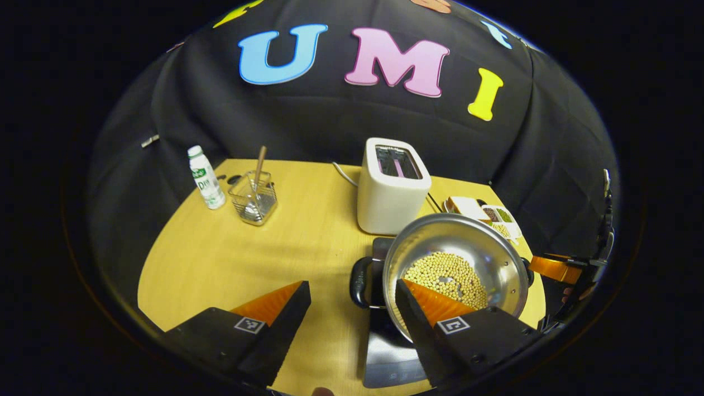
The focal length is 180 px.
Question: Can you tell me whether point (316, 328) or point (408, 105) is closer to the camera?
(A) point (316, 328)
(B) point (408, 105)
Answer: A

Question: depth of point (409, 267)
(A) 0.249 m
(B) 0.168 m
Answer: A

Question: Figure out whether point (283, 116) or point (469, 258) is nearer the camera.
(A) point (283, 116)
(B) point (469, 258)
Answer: B

